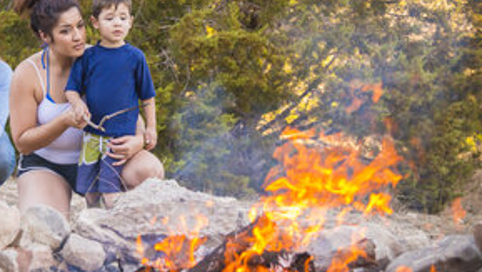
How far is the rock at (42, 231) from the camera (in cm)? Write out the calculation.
Edge pixels: (21, 228), (71, 228)
Real span: about 27.0 cm
Apparent span = 71 - 21 = 50 px
Focal length: about 560 px
Distance = focal length * real span / apparent span = 560 * 27.0 / 50 = 302.4 cm
